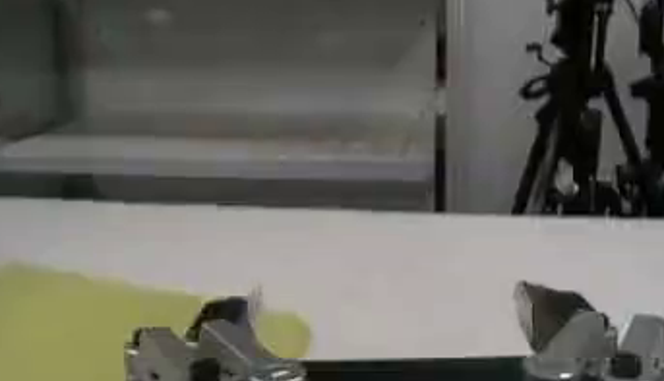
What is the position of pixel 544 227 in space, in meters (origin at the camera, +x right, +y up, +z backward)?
(0.205, -0.035, -0.604)

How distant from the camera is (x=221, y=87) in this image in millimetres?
1531

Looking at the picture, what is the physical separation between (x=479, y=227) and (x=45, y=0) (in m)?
1.29

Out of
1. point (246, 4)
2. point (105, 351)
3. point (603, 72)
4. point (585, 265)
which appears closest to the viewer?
point (105, 351)

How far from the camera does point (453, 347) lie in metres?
0.41

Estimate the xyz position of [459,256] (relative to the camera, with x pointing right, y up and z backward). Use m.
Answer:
(0.111, -0.056, -0.548)

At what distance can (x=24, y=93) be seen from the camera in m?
1.45

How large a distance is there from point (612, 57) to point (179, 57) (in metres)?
1.00

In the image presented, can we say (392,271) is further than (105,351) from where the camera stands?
Yes

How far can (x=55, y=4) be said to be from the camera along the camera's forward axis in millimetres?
1527

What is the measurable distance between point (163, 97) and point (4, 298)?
1.13m

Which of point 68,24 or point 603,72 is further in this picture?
point 68,24

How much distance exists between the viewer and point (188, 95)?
61.18 inches

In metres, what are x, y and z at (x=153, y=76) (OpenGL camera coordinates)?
(-0.423, 0.274, -1.559)

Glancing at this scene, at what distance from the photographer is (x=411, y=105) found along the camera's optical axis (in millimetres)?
1440

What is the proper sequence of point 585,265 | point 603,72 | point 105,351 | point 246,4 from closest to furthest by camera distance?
point 105,351 → point 585,265 → point 603,72 → point 246,4

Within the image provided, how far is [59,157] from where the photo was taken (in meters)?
1.26

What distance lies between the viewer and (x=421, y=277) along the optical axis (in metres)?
0.51

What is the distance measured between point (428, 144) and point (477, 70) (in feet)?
1.10

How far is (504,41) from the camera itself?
4.710ft

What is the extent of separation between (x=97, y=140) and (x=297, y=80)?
0.45m

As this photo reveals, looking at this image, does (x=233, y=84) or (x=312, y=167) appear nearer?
(x=312, y=167)

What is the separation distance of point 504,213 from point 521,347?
3.837ft
